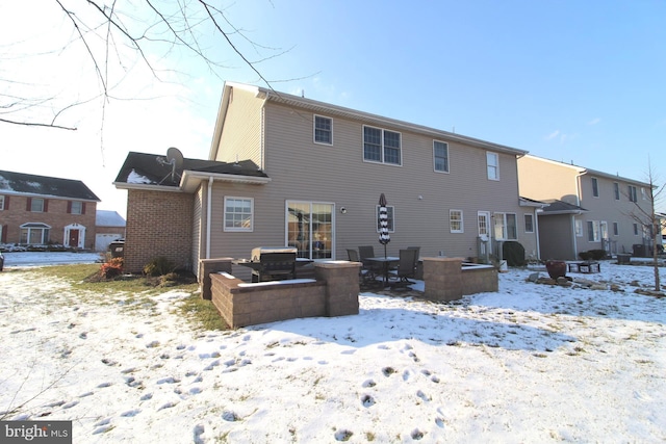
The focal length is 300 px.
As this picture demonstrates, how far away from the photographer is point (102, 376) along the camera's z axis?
3.06 m

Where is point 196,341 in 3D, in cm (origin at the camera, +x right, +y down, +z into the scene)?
(-179, 157, 398)

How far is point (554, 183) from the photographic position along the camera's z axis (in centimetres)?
2053

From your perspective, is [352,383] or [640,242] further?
[640,242]

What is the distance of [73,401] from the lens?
2566 millimetres

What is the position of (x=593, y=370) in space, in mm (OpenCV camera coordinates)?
(2667, 1522, 3105)

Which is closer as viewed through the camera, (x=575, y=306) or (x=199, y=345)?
(x=199, y=345)

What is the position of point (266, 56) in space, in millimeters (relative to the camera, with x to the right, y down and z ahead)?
(-619, -1550, 2844)

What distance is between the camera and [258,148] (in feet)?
31.1

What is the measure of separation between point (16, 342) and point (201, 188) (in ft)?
17.8

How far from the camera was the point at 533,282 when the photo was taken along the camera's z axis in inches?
347

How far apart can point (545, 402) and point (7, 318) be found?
7.76 meters

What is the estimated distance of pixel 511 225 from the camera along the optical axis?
1510 centimetres

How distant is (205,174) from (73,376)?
18.8ft

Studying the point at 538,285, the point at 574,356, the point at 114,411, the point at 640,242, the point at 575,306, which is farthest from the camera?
the point at 640,242

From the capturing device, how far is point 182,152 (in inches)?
476

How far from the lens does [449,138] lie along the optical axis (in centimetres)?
1288

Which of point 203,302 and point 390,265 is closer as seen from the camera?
point 203,302

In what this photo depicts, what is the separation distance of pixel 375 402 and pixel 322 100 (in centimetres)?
909

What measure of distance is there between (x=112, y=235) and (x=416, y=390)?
35.6 m

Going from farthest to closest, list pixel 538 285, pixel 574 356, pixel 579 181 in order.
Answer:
pixel 579 181, pixel 538 285, pixel 574 356

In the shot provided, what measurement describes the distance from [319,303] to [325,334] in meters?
0.89

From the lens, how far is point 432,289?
6555mm
